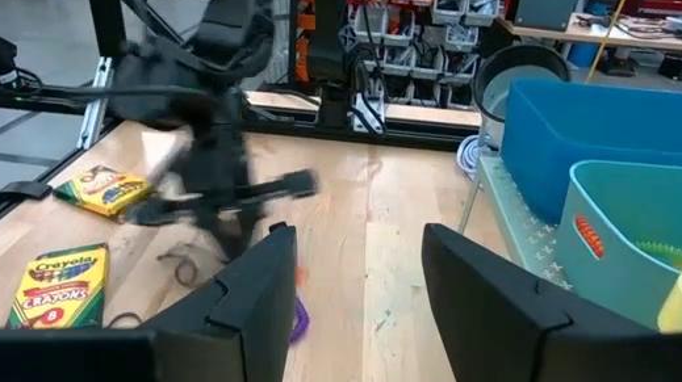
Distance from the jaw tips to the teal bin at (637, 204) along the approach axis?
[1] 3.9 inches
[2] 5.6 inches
[2]
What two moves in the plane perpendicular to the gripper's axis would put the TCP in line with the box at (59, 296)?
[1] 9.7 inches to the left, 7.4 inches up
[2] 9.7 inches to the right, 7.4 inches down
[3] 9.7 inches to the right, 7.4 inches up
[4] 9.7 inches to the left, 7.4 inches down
[4]
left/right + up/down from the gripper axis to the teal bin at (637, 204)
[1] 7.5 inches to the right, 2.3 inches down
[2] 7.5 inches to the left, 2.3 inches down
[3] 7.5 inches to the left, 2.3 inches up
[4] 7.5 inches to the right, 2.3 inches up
[1]
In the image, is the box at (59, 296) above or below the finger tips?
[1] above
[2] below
[2]
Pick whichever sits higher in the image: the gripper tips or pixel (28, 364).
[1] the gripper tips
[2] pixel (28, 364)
[1]
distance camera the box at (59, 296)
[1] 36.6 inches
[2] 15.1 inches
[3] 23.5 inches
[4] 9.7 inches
[2]
